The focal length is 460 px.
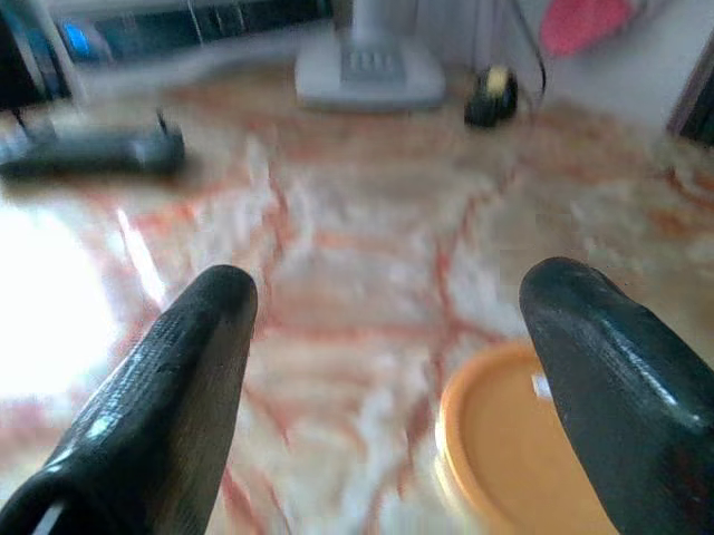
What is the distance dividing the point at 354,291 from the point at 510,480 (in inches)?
7.56

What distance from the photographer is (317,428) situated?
27.6 centimetres

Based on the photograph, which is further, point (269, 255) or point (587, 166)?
point (587, 166)

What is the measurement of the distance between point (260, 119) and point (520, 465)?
527 mm

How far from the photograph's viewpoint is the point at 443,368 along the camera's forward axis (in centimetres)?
31.2

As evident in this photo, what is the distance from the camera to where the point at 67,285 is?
0.353 meters

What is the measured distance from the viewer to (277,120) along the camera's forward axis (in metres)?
0.600

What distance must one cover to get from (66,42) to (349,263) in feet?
1.929

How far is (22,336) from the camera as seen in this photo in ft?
1.046

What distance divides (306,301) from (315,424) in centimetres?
10.4

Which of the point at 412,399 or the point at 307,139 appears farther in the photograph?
the point at 307,139

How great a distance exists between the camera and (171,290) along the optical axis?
0.352 metres

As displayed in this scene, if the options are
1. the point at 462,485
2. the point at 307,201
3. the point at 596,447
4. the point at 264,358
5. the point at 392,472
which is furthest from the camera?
the point at 307,201

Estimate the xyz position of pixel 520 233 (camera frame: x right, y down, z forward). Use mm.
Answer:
(149, -30, 424)

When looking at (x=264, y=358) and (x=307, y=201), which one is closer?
(x=264, y=358)

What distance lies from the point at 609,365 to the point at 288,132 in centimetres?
55.1

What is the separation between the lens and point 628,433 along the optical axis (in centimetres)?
6.6

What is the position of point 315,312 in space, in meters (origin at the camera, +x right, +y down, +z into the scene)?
(-0.035, 0.036, 0.347)

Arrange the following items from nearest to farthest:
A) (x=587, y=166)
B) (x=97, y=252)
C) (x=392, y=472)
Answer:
(x=392, y=472)
(x=97, y=252)
(x=587, y=166)

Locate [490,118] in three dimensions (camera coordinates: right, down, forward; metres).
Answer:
(0.171, -0.195, 0.600)

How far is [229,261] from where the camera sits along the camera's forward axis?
38.0cm

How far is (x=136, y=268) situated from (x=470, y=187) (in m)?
0.331

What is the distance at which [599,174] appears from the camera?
517mm
